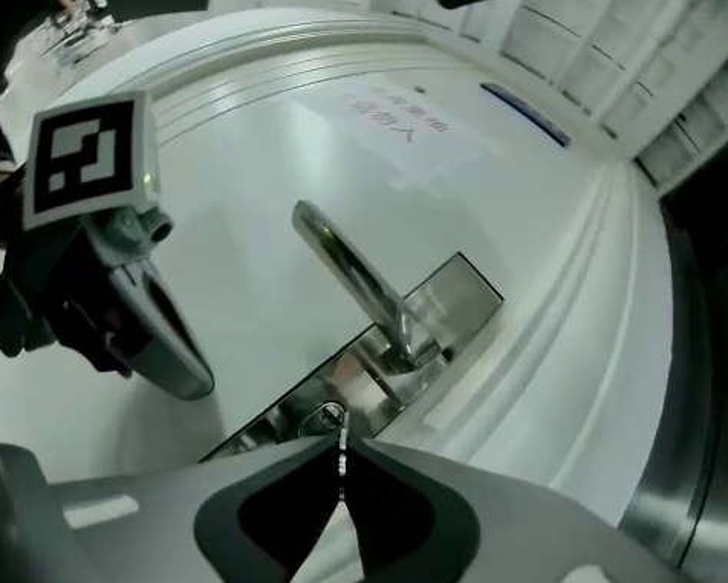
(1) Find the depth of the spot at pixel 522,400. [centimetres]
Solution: Around 14.3 centimetres.
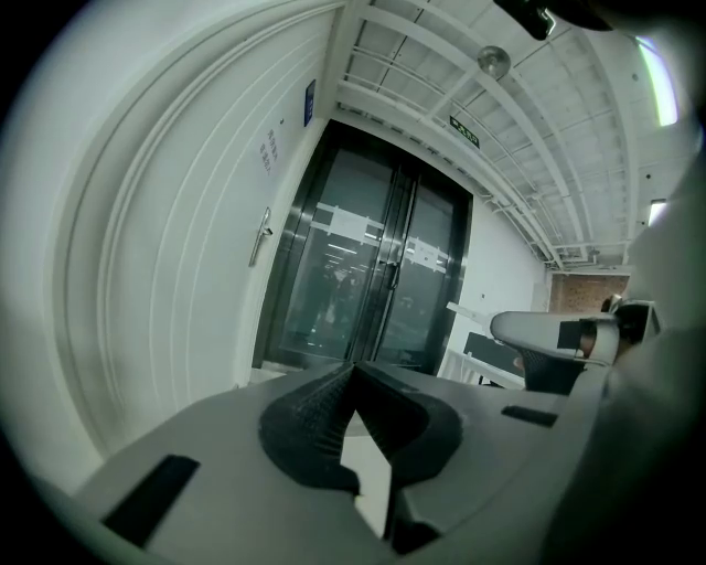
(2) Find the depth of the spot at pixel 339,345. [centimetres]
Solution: Around 145.3 centimetres.
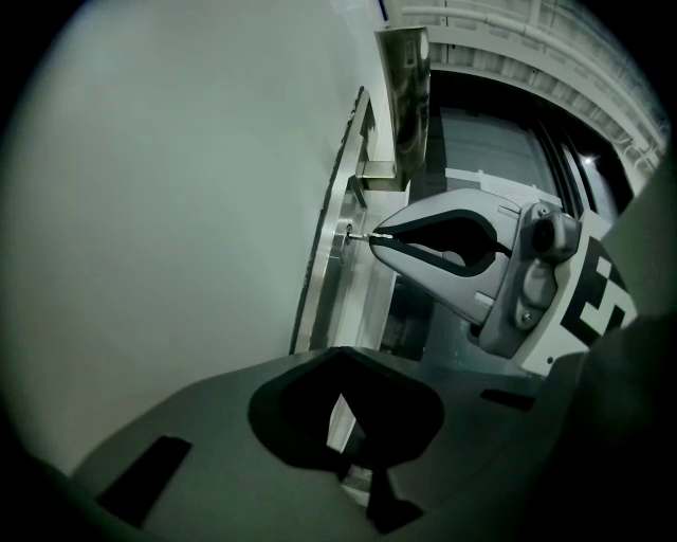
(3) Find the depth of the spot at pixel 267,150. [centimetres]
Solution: Around 6.6 centimetres.
